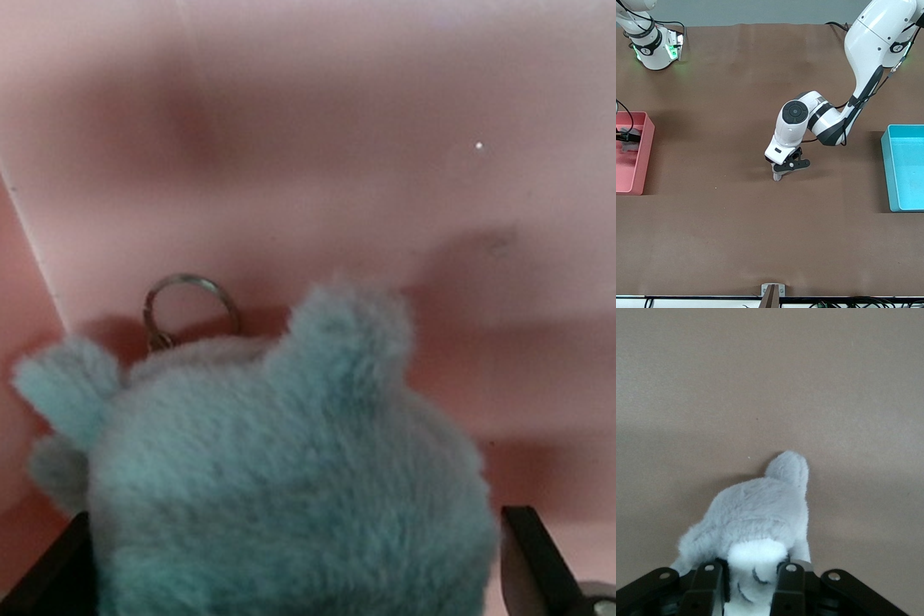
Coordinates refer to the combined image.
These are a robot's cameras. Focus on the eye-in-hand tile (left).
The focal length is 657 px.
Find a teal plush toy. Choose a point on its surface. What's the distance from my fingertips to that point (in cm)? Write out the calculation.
Where the fingertips would meet: at (308, 520), depth ≈ 16.4 cm
Teal plush toy: at (288, 525), depth ≈ 11.1 cm
Forward = object depth − fingertip depth = 11.1 − 16.4 = -5.3 cm
Right of the fingertips ≈ 0.0 cm
Down from the fingertips ≈ -1.8 cm
Straight-line distance = √(forward² + right² + down²) = √((-5.3)² + 0.0² + (-1.8)²) = 5.6 cm
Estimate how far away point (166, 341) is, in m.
0.167
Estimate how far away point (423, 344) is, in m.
0.156
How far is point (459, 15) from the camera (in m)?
0.126
